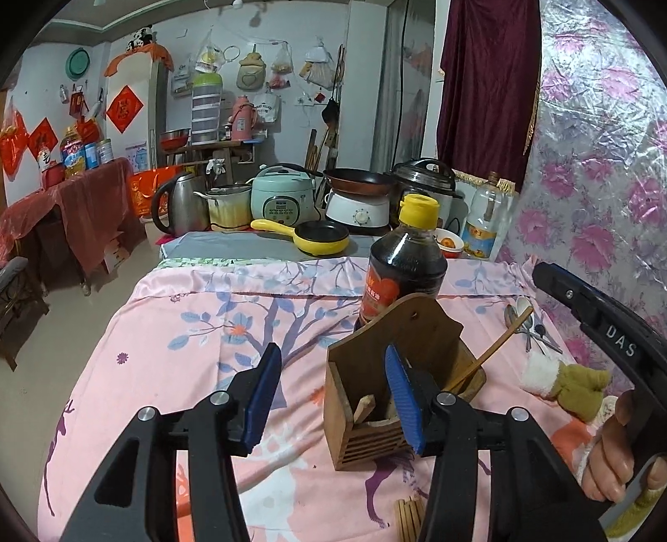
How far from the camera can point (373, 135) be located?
2000 mm

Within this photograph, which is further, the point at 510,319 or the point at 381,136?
the point at 381,136

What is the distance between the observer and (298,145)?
7.035 feet

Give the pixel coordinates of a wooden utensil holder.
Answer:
[375, 401]

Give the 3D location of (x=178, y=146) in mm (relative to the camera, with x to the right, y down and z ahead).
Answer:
(-1172, -964, 1544)

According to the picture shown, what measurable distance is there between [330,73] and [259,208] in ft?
6.001

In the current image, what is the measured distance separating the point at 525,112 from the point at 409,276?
26.95 inches

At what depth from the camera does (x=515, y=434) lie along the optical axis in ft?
0.178

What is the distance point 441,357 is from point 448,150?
959 mm

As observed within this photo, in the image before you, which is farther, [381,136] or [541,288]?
[381,136]

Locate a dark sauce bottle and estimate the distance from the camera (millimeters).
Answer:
(402,267), 215 millimeters

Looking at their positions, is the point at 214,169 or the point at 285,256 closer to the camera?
the point at 285,256

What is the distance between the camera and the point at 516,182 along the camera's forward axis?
56.9cm

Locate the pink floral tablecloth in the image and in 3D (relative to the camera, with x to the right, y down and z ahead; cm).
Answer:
(186, 334), at (-25.3, 10.5, 38.2)

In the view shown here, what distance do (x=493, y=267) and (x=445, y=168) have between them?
16.82 inches

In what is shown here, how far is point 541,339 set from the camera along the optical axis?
42.1 centimetres

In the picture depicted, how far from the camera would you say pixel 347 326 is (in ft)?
1.432

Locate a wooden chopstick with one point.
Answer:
(493, 351)

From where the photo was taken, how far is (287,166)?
78.3cm

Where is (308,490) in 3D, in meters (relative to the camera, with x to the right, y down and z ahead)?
(-0.028, 0.237, 0.205)

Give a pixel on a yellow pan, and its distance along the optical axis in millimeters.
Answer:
[316, 241], 648 millimeters

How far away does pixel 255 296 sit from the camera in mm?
491
